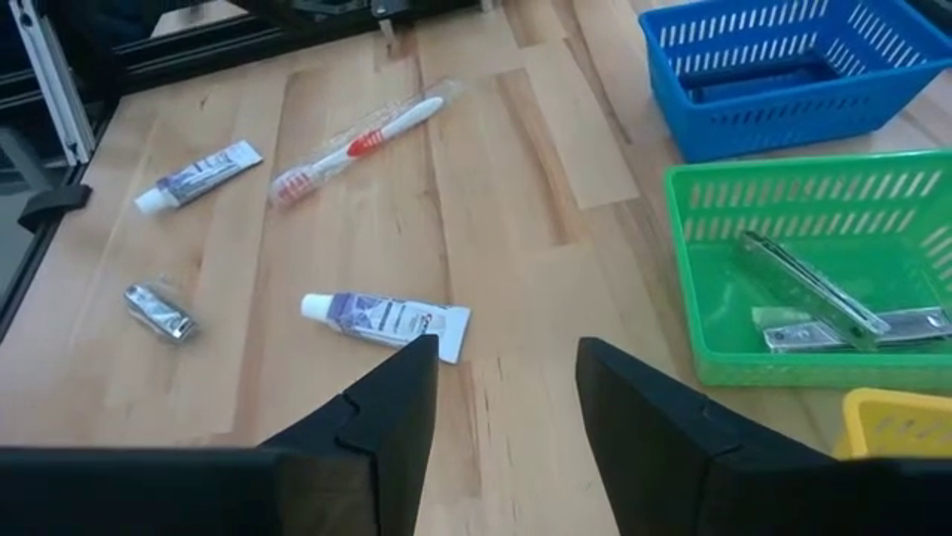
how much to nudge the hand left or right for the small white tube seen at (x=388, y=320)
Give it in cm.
Left 6.0 centimetres
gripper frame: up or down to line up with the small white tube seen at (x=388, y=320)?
Down
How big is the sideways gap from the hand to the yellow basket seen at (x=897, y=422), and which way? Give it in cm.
Right 15.0 centimetres
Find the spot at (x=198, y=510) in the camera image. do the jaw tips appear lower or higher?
Higher
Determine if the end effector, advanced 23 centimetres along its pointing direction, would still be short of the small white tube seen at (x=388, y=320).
No
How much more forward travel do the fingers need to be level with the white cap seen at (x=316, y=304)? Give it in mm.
About 172 millimetres
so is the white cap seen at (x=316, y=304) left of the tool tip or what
Yes
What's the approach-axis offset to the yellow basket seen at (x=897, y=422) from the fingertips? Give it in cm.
About 5.3 centimetres
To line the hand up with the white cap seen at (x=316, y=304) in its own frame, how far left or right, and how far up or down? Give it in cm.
Left 10.6 centimetres, then down 6.7 centimetres
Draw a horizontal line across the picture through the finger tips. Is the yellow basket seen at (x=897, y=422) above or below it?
Below
